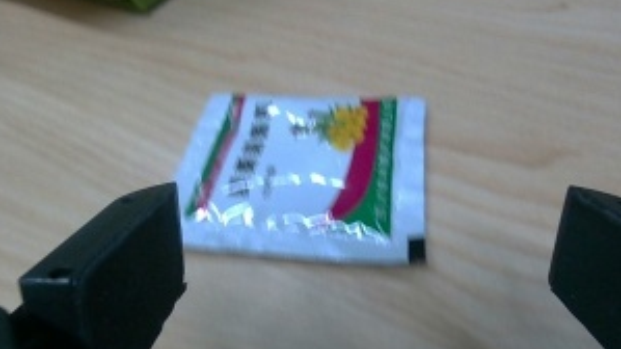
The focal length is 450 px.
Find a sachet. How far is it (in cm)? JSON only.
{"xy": [302, 177], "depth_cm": 14.6}
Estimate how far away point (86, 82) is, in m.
0.196
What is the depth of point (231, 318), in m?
0.127
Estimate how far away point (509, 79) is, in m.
0.181
